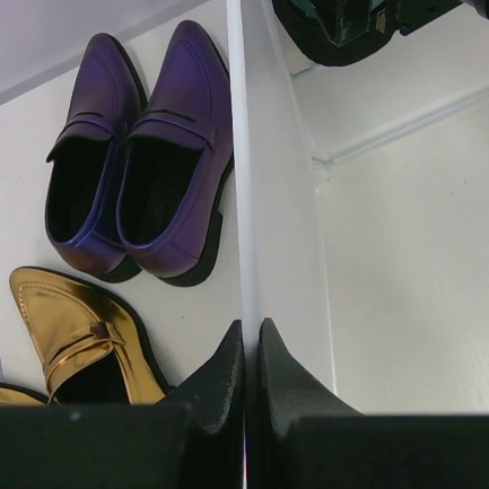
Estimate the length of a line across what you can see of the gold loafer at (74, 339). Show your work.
True size ≈ 10.6 cm
Endpoints: (37, 353), (138, 316)
Apparent size = √((138 − 37)² + (353 − 316)²) = 108 px
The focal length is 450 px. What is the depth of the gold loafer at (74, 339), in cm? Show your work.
Depth = focal length × true size / apparent size = 450 × 10.6 / 108 = 44.2 cm
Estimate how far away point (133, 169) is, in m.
0.447
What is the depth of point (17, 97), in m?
0.603
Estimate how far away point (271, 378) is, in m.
0.093
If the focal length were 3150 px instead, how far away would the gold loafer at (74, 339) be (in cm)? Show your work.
Depth = focal length × true size / apparent size = 3150 × 10.6 / 108 = 309.2 cm
